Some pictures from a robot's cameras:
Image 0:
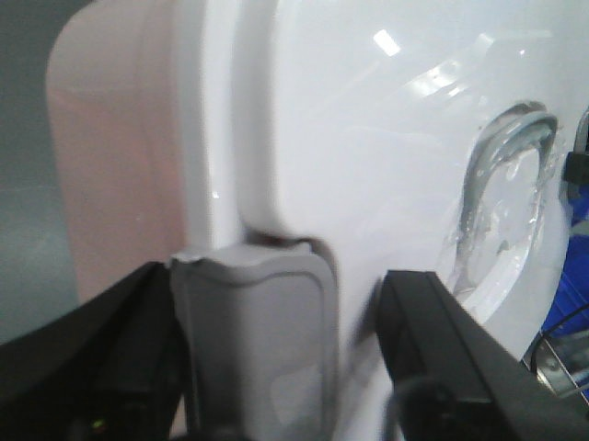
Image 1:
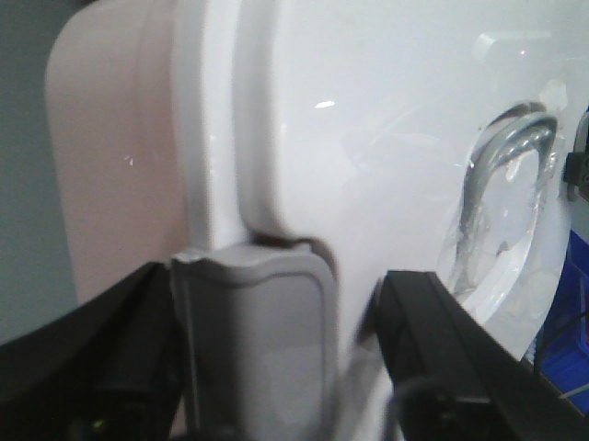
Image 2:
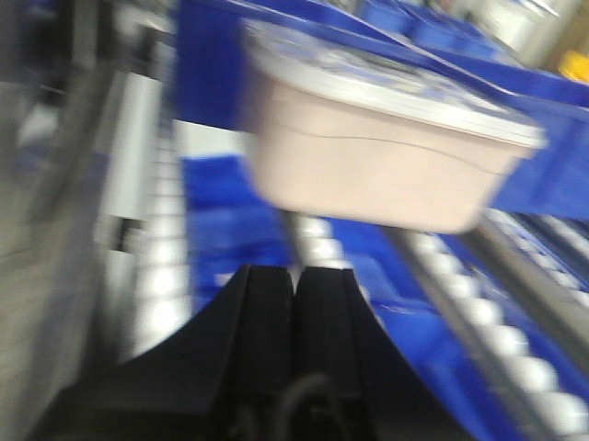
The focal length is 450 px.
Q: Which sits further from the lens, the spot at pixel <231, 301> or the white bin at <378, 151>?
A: It's the white bin at <378, 151>.
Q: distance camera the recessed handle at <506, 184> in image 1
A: About 19.7 centimeters.
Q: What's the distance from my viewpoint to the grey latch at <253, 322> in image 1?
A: 8.4 centimeters from the camera.
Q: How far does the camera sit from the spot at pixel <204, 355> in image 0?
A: Depth: 8.8 centimeters.
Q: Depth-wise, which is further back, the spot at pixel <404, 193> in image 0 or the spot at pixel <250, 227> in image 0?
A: I think the spot at pixel <404, 193> in image 0.
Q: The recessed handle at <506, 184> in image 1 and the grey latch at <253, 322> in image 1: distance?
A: ~15.4 centimeters
